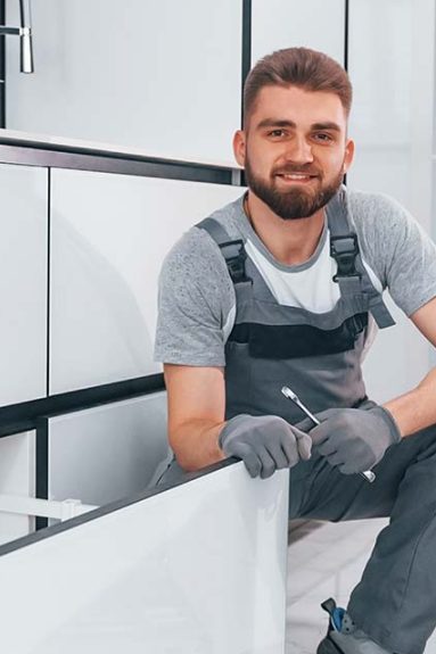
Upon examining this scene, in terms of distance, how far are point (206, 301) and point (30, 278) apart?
25cm

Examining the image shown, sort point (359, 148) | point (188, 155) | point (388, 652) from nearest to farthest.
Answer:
point (388, 652) → point (188, 155) → point (359, 148)

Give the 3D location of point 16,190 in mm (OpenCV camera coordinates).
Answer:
(-265, -180, 1615)

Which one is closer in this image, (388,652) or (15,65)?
(388,652)

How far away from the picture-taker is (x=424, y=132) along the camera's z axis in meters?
3.14

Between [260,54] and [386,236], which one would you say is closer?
[386,236]

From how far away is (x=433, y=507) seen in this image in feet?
5.67

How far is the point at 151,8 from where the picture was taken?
237 centimetres

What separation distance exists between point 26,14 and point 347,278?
762 millimetres

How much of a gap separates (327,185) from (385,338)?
1.23 m

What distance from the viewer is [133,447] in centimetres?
190

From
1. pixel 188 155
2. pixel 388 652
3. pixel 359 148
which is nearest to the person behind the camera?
pixel 388 652

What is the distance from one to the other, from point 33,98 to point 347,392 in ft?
3.26

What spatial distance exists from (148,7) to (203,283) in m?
0.86

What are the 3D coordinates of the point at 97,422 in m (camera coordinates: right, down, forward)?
(-0.18, 0.14, 1.80)

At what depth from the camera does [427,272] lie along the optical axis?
71.6 inches

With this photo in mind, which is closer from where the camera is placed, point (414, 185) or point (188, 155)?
point (188, 155)

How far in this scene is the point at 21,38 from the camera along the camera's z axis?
220cm

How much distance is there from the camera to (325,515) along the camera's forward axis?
74.6 inches

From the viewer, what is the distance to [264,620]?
57.7 inches

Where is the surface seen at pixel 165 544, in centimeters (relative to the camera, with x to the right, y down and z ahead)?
(-5, 21, 120)

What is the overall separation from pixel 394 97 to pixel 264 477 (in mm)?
1789

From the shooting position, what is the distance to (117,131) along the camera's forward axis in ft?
7.89
